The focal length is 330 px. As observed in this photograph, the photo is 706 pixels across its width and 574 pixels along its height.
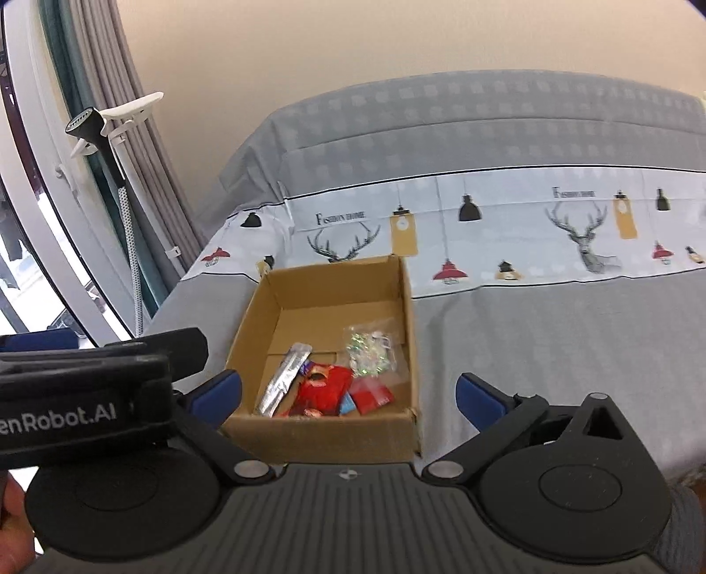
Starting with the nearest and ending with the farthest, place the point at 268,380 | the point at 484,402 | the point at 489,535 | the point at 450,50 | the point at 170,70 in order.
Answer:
the point at 489,535
the point at 484,402
the point at 268,380
the point at 450,50
the point at 170,70

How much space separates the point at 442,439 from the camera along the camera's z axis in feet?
1.489

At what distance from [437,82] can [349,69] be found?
265mm

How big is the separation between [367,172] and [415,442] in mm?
641

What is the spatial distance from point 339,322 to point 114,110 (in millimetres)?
806

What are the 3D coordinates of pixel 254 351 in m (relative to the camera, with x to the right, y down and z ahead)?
(-0.175, 0.099, 0.579)

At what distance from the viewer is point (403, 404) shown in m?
0.474

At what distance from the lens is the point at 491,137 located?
27.15 inches

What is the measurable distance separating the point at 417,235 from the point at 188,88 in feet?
2.998

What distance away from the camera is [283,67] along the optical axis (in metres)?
0.793

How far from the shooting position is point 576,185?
0.663 m

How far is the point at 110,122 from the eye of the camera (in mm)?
618

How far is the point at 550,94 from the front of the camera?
1.994 ft

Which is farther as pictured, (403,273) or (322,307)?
(322,307)

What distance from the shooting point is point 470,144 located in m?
0.708

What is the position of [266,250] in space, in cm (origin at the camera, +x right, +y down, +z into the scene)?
(-19.9, -11.3, 76.1)

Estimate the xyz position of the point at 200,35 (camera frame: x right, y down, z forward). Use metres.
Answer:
(-0.486, -0.850, 0.729)

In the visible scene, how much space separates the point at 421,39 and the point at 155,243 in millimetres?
1020

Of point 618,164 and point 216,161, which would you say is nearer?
point 618,164

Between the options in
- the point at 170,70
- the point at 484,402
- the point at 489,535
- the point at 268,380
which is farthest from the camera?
the point at 170,70

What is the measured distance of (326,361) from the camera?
591 mm

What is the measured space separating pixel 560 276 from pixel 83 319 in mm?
1435

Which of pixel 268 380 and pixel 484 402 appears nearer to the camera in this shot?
pixel 484 402
